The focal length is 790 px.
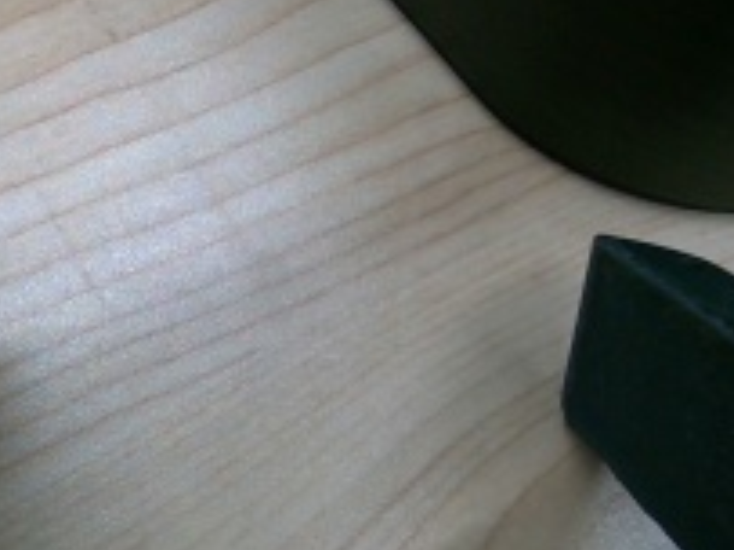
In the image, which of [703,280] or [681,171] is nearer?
[703,280]

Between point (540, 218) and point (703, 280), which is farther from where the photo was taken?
point (540, 218)

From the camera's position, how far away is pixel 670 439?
0.273 feet

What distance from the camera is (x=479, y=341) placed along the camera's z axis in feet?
0.361

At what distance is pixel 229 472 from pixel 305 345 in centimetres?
2.0

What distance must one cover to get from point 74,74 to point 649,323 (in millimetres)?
88

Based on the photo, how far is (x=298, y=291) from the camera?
108mm

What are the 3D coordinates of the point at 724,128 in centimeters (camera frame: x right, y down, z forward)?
(4.4, -1.8, 10.9)

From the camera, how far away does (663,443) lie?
84 millimetres

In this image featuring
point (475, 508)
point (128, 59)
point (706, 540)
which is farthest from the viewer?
point (128, 59)

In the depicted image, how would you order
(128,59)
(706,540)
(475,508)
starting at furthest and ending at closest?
(128,59) > (475,508) > (706,540)

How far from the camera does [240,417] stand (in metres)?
0.099

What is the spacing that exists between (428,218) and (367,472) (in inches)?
1.51

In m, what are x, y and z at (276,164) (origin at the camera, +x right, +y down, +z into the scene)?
(-0.014, -0.016, 0.117)

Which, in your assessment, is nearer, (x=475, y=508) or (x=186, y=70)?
(x=475, y=508)

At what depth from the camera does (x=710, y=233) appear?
0.411 ft

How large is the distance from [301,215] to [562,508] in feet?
0.168

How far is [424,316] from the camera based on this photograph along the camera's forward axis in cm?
11.0

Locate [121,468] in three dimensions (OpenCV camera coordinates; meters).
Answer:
(-0.030, 0.024, 0.093)

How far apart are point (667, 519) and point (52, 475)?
68mm

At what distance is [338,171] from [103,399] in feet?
0.158

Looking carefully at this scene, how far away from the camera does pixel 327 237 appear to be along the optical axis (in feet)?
0.370

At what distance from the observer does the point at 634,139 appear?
114 mm
